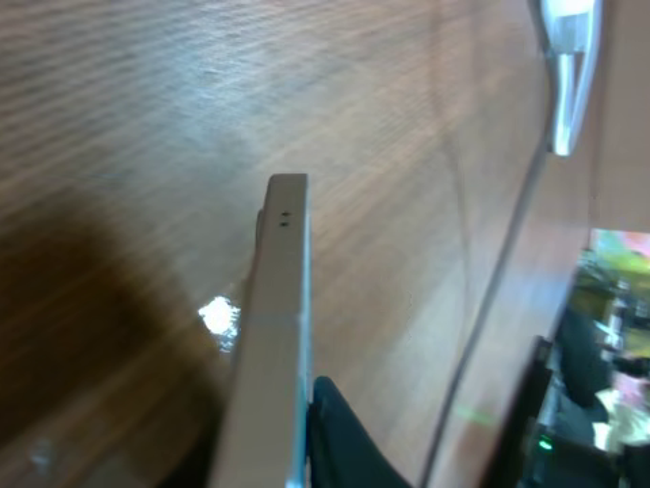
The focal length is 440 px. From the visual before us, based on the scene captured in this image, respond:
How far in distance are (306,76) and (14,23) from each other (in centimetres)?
8.4

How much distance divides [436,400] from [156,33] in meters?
0.260

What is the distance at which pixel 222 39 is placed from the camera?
0.111m

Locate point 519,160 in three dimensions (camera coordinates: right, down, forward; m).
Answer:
(0.153, -0.066, 0.361)

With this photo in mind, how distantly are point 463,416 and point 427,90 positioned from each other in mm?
246

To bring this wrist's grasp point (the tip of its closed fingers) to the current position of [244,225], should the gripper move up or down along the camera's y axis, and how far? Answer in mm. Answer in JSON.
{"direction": "up", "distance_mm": 39}

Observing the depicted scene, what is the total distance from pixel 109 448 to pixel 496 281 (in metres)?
0.318

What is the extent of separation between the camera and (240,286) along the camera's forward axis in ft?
0.422

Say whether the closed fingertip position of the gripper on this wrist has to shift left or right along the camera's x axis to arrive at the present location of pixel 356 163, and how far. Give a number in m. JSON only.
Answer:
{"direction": "right", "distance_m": 0.021}

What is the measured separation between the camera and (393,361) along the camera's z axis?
0.728 feet

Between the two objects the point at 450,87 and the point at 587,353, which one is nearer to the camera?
the point at 450,87

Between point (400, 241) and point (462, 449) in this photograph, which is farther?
point (462, 449)

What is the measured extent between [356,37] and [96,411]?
0.144 m

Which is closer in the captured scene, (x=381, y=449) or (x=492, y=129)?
(x=381, y=449)

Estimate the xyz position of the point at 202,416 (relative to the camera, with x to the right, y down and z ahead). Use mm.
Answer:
(-35, 49, 123)

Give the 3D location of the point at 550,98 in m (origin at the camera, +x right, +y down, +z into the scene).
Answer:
(0.203, -0.132, 0.414)

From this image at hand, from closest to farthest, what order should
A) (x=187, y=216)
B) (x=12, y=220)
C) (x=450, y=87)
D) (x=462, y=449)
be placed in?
(x=12, y=220) → (x=187, y=216) → (x=450, y=87) → (x=462, y=449)

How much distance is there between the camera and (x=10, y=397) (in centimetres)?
8.0

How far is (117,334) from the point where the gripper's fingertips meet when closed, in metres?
0.041

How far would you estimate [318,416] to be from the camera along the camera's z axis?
0.074m

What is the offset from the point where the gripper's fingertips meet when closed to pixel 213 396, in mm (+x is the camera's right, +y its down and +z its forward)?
(-23, 10, 30)

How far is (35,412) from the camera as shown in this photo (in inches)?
3.34

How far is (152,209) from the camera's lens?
10.1cm

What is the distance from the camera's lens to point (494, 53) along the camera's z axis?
27.9 cm

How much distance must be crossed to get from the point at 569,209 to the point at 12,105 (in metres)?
0.636

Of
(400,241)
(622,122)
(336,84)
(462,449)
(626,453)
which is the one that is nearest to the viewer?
(336,84)

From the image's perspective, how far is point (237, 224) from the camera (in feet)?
0.407
